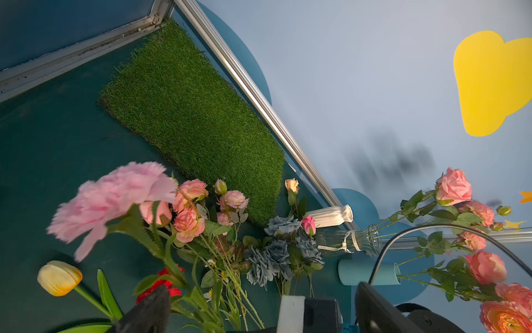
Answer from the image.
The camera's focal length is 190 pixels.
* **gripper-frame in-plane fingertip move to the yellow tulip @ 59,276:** 0.262 m to the left / 0.124 m down
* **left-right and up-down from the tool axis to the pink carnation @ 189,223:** 0.127 m to the left / 0.122 m down
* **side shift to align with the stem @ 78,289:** 0.255 m to the left
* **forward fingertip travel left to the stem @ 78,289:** 0.103 m
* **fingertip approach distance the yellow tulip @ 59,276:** 0.099 m
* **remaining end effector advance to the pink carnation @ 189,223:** 0.193 m
